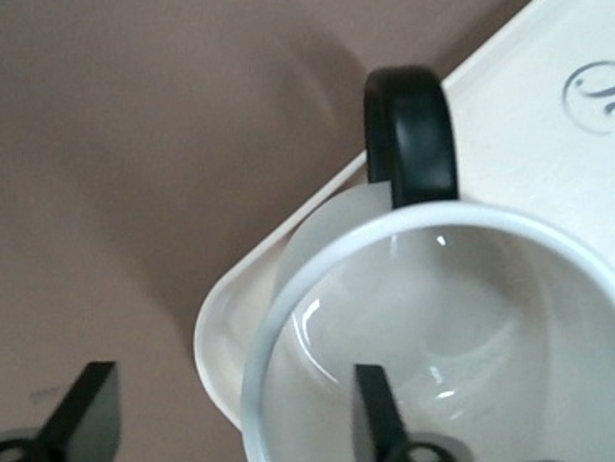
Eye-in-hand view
Q: how far up or down should you move the gripper, in its own frame, to line up on the black handle?
A: Up: 2.9 inches
Q: fingertips to the cup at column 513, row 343, forward component along the tool axis only?
A: 2.5 inches
Q: Tell me which way, left or right, the TCP should go for the black handle.
A: Right
Q: How far across, left or right, is the cup from the jaws?
A: Right: 3.7 inches
